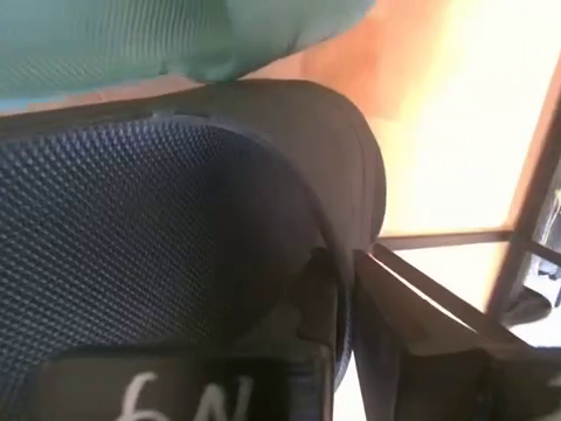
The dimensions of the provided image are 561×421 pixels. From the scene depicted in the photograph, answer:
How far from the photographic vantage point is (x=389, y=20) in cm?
19.6

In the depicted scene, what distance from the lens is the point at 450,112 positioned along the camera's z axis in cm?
24.9

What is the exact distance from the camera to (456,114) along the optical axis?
252 mm

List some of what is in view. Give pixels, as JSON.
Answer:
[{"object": "black slide", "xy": [134, 222]}]

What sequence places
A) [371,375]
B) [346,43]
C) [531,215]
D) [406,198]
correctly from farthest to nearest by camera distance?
[531,215], [406,198], [346,43], [371,375]

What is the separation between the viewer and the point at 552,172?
332 mm

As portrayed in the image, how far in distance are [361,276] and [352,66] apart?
141mm

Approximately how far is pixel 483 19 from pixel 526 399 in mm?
266

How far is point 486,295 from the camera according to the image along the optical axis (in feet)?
1.196

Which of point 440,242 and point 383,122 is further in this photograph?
point 440,242

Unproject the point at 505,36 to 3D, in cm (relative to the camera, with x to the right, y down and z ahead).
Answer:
(15.6, -12.0, 24.9)

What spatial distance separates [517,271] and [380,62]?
0.912 feet

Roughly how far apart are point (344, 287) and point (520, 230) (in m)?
0.336

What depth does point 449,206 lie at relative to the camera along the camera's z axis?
0.282 meters

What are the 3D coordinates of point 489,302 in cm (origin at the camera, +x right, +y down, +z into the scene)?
(21.3, 9.4, 37.1)

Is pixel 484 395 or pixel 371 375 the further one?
pixel 371 375

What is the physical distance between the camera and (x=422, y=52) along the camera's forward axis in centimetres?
21.7

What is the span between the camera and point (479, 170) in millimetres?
287
